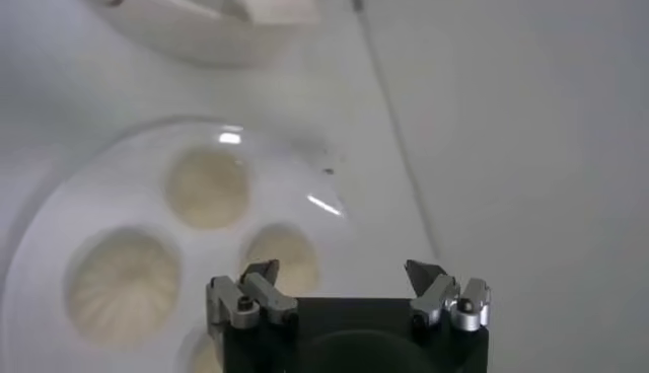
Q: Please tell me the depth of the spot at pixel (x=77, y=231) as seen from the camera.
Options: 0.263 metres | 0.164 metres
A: 0.263 metres
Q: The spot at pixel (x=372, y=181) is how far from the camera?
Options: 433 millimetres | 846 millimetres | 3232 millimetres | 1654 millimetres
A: 433 millimetres
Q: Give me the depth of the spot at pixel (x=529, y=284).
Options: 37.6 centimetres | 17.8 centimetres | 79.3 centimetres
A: 37.6 centimetres
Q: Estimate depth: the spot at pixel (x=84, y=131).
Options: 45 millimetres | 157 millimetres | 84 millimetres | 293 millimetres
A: 293 millimetres
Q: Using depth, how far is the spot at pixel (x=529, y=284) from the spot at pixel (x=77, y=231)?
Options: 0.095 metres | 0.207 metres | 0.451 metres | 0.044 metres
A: 0.451 metres
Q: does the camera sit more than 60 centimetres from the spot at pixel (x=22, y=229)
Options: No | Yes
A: No
